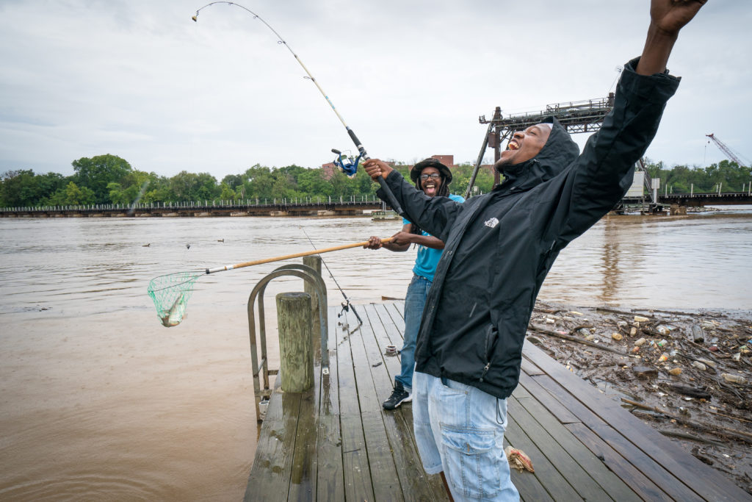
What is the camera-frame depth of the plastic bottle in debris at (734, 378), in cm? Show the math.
Opposite edges: (720, 376), (747, 381)
Physical span across the line of sight: about 29.7 cm
Span in pixels = sqrt((747 - 720)^2 + (381 - 376)^2) = 27 px
Focal length: about 430 px
Depth = focal length * physical span / span in pixels = 430 * 29.7 / 27 = 473.0 cm
